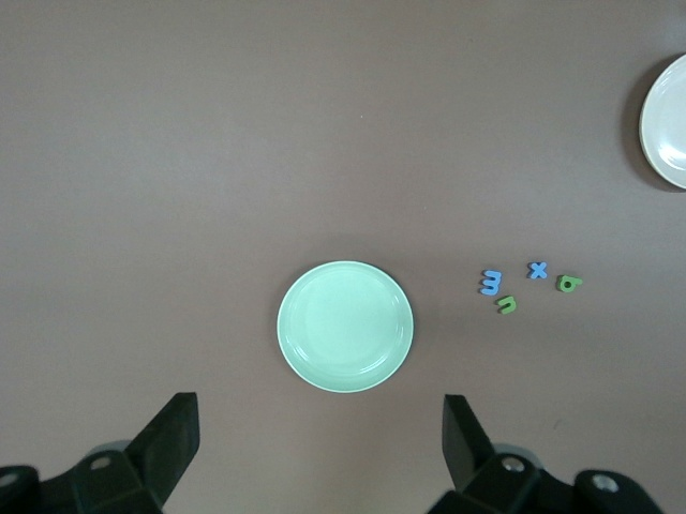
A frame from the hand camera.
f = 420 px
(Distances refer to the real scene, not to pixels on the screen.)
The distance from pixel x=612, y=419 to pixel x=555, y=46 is 58 cm.
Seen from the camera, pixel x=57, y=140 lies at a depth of 59 cm.
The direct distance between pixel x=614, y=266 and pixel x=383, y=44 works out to 48 cm.
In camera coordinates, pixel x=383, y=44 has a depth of 58 cm.
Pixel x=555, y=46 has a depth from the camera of 59 cm.
